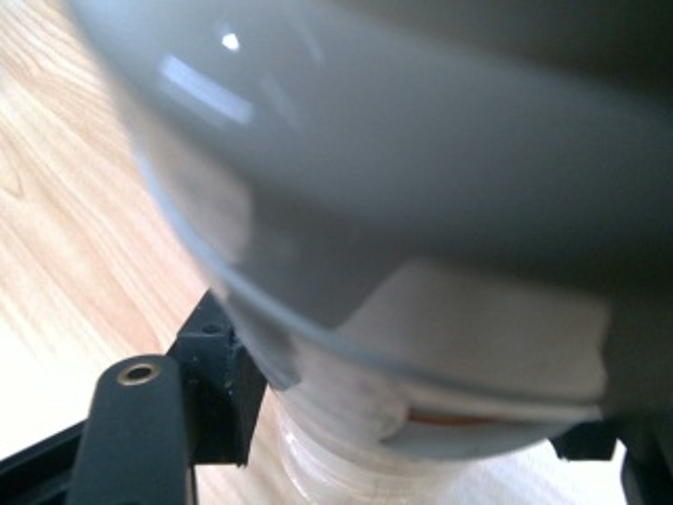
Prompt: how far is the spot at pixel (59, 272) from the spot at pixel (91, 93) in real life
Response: 14.8 centimetres.

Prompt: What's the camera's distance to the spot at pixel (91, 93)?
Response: 31.5 centimetres.

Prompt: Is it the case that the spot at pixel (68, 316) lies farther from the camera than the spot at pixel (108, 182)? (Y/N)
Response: N.

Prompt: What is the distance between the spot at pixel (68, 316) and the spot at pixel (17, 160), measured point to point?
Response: 12.3 centimetres.

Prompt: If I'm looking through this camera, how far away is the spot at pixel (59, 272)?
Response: 23.2 centimetres.

